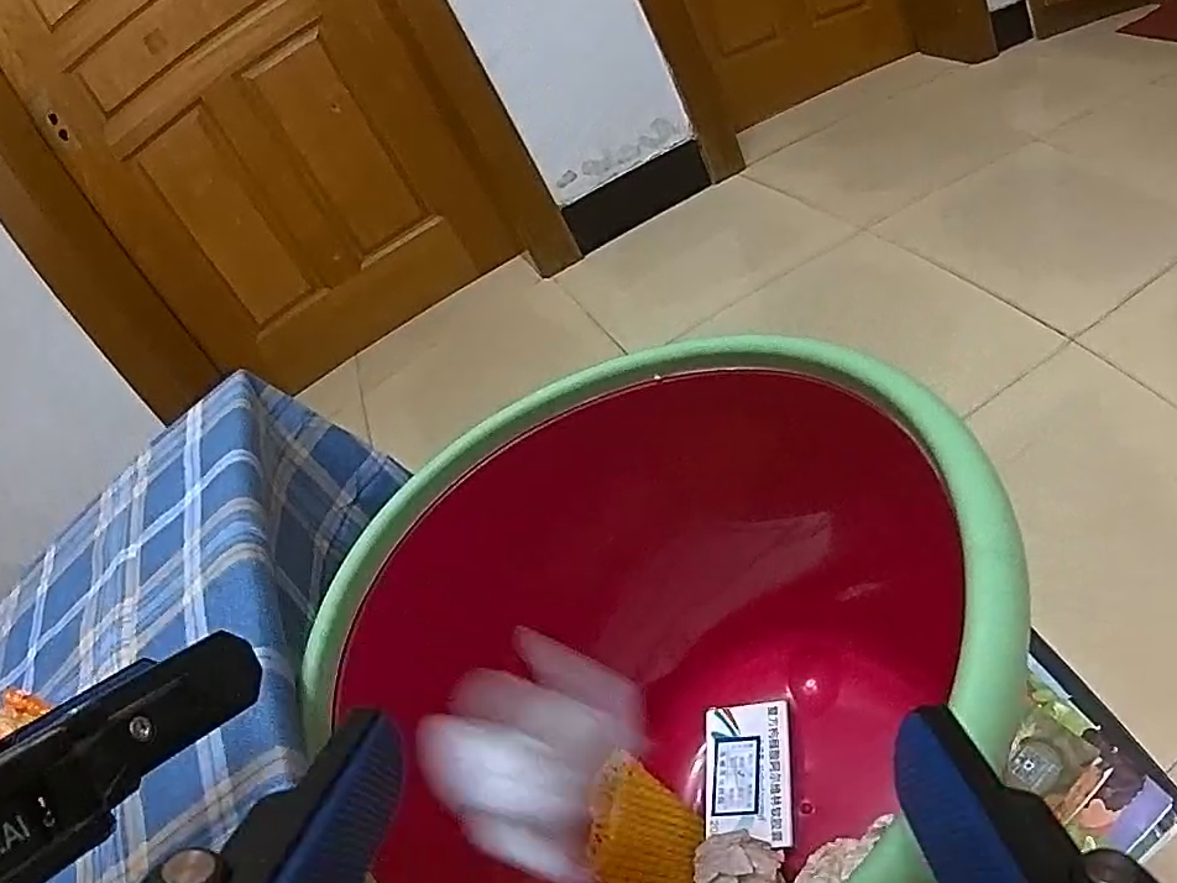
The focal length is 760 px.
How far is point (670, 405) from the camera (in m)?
0.300
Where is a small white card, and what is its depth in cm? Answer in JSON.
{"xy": [747, 774], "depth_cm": 40.7}
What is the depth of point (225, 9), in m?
1.151
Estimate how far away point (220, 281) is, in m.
1.505
